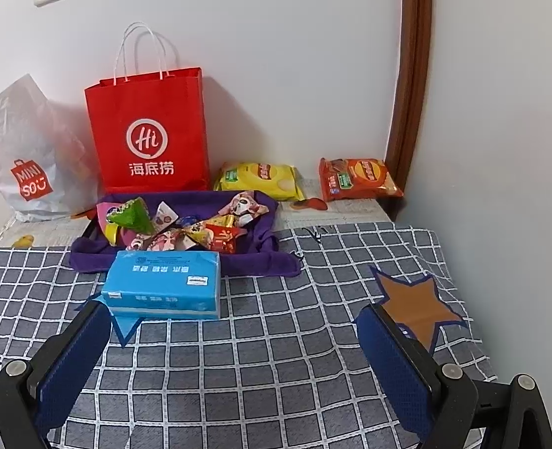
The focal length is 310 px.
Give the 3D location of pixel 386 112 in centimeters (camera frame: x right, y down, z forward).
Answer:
(28.2, -27.3, 69.4)

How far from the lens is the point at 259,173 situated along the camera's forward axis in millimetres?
664

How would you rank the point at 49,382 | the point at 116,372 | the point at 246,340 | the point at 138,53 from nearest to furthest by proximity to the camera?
the point at 49,382 → the point at 116,372 → the point at 246,340 → the point at 138,53

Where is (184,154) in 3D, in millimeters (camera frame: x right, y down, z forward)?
(-174, -136, 562)

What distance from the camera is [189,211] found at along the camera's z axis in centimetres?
59.8

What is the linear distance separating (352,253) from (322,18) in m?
0.481

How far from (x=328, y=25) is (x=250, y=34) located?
6.66 inches

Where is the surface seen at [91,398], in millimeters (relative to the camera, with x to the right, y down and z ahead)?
(-205, 205, 265)

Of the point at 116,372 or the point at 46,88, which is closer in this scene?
the point at 116,372

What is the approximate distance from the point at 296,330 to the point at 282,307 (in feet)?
0.141

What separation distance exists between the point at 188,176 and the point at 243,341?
0.357m

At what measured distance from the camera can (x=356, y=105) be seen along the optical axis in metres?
0.672

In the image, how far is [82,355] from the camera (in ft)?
0.250

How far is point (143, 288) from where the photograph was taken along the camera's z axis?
358mm

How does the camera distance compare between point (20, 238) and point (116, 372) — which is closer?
point (116, 372)

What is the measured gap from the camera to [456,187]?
0.546 metres

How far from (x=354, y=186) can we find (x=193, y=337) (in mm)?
478

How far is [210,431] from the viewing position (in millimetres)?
268

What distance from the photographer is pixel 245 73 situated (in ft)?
1.940

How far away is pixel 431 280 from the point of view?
476mm

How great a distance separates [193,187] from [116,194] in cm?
16.8

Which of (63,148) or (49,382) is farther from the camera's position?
(63,148)

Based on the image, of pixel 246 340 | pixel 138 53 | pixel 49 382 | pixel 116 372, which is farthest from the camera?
pixel 138 53
